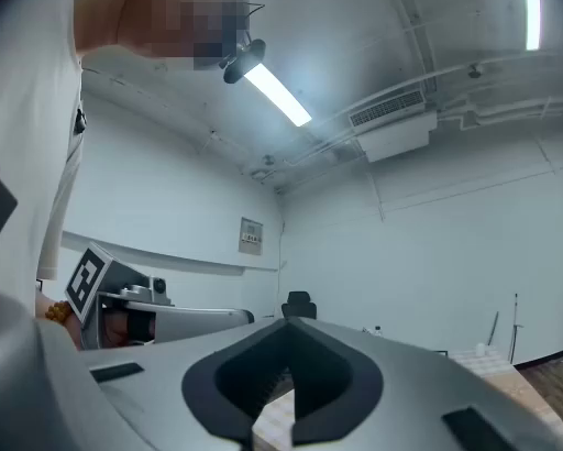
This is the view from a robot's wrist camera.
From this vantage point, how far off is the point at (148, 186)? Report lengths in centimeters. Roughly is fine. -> Close to 154cm.
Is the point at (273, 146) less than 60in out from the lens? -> no
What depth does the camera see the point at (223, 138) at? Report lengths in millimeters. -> Close to 1849mm.
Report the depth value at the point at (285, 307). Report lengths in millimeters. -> Roughly 2059mm.
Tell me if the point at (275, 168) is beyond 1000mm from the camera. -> yes
